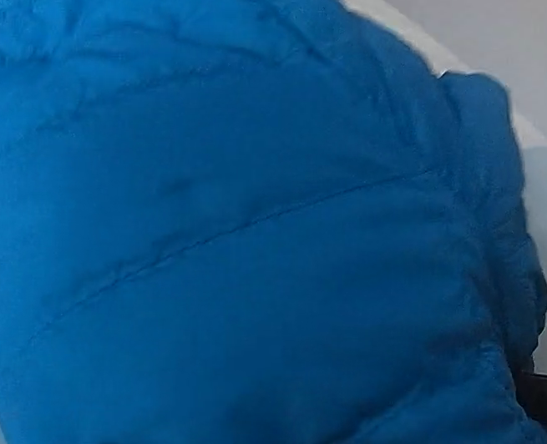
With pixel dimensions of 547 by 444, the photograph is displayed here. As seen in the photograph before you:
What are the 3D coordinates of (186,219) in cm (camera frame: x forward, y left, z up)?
(13.0, 2.2, 0.1)

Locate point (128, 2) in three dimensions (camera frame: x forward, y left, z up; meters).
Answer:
(0.180, 0.051, 0.087)

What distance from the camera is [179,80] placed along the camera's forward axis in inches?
6.11

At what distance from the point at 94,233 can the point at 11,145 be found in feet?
0.150

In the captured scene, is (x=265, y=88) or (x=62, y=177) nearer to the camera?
(x=62, y=177)

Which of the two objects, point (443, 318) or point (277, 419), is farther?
point (443, 318)

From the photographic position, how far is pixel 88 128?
0.460ft

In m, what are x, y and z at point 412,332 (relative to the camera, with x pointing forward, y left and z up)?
(0.131, -0.037, -0.028)

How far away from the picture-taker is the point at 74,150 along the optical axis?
13.6cm

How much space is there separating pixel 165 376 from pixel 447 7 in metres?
0.669

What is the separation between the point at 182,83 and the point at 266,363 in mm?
89

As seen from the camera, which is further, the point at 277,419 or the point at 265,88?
the point at 265,88

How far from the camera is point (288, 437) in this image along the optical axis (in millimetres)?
110

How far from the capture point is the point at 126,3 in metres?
0.180

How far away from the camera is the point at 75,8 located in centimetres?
17.9

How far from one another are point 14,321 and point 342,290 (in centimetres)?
8.5

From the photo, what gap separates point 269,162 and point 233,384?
0.208ft

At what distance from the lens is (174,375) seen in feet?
0.359

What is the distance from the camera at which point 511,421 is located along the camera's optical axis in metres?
0.131

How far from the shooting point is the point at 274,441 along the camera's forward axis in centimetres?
10.9

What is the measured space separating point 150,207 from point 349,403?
0.070 metres
